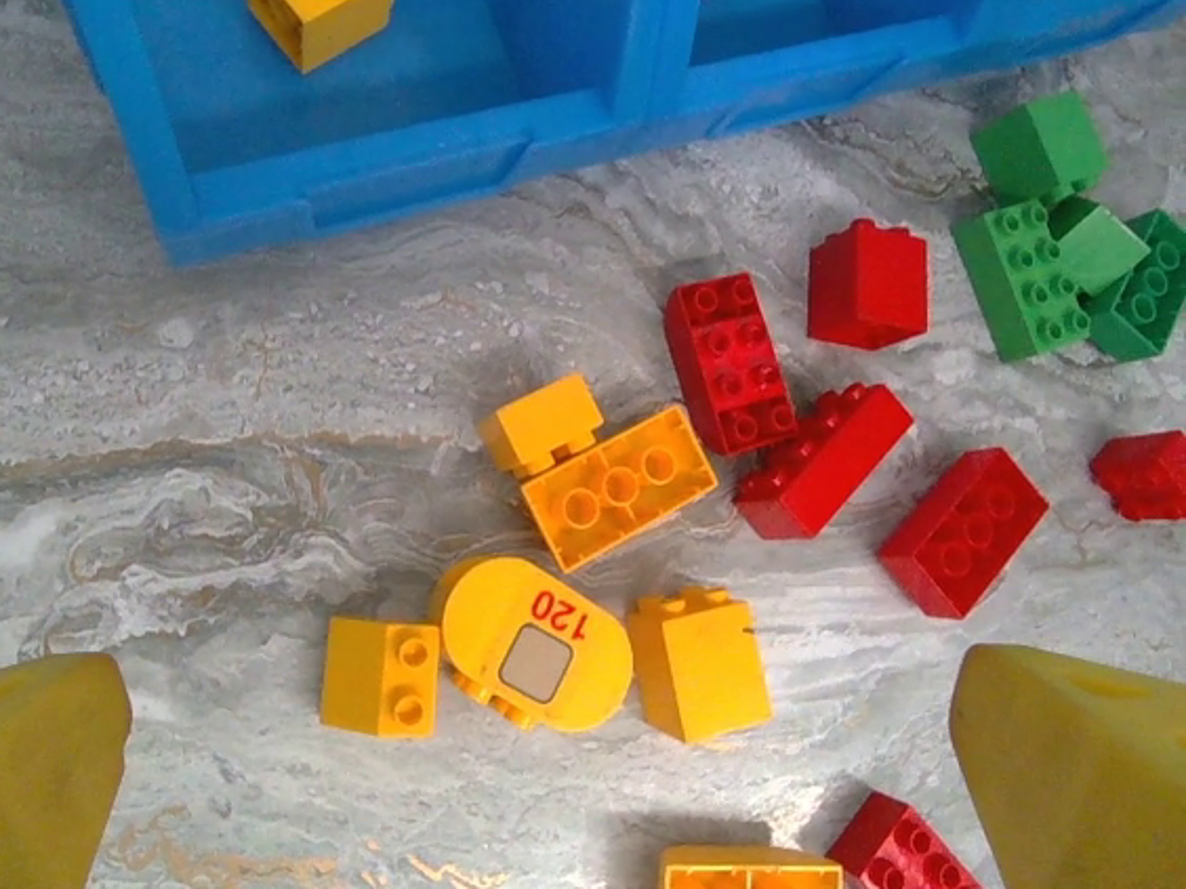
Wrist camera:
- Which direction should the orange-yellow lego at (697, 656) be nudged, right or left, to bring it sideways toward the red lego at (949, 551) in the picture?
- Right
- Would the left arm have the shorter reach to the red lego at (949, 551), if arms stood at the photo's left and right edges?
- No
